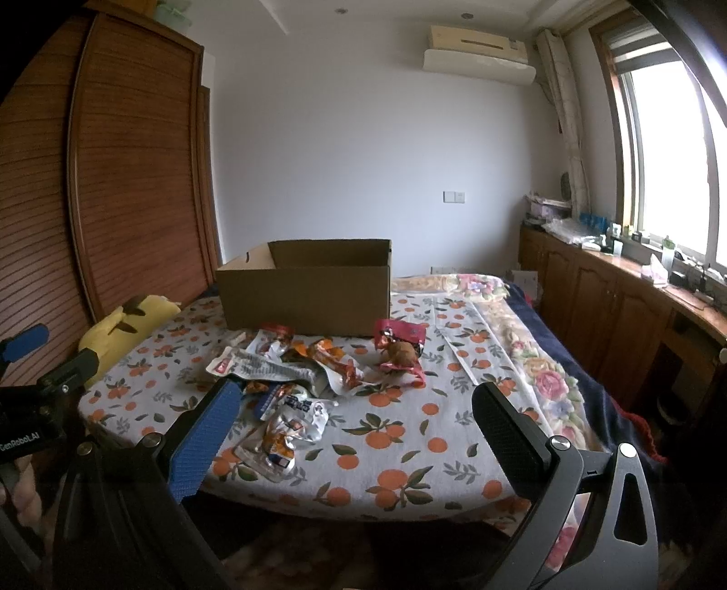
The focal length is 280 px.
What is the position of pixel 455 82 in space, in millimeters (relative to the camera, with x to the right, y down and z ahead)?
(759, -1684, 1560)

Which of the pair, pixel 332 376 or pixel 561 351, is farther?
pixel 561 351

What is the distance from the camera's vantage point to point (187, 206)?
1.05m

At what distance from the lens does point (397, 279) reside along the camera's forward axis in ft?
4.70

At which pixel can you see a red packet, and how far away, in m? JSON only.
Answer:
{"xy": [400, 345], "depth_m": 0.377}

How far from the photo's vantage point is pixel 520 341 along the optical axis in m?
0.84

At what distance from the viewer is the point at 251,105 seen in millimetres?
1752

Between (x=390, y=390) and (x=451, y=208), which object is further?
(x=451, y=208)

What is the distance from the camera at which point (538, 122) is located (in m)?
1.57

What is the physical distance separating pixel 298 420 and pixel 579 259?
1.69 meters

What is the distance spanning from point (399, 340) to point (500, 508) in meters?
0.28

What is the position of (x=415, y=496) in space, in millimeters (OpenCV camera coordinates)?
(52, 174, 200)

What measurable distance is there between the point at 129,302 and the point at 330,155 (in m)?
1.76

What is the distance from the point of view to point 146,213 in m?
0.80

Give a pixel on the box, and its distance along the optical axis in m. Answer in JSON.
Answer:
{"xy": [309, 291], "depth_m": 0.442}

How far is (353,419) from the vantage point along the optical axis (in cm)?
29.8

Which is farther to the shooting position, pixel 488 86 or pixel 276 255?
pixel 488 86

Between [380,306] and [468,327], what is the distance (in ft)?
0.58

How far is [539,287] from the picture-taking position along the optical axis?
169.1 cm
